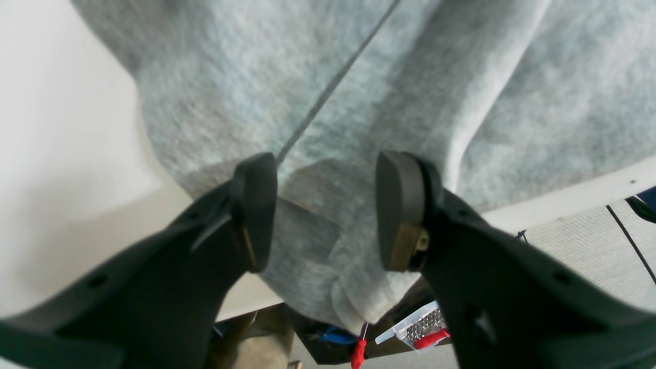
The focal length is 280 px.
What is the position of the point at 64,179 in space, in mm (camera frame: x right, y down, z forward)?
(-152, -5, 155)

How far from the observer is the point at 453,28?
0.095 metres

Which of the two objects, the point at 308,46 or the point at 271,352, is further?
the point at 271,352

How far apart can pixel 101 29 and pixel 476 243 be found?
6.38 inches

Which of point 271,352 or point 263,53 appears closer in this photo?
point 263,53

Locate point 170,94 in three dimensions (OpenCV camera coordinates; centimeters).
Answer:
(-7.1, -4.1, 12.1)

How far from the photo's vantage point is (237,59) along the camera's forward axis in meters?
0.113

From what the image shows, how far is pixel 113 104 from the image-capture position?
13.1cm

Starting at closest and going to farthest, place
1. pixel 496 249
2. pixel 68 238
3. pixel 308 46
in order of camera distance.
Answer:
pixel 496 249 < pixel 308 46 < pixel 68 238

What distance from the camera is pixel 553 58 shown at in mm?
109

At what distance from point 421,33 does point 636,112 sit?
9.6cm

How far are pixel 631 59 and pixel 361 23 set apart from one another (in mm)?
105

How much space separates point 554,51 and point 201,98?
14.4 cm

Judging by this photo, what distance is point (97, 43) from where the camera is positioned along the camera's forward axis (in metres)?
0.119

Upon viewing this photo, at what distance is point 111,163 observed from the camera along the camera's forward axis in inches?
5.79

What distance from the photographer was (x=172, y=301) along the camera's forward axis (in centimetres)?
6.8

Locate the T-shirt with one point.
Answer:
(359, 103)

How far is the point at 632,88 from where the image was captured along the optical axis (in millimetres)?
108
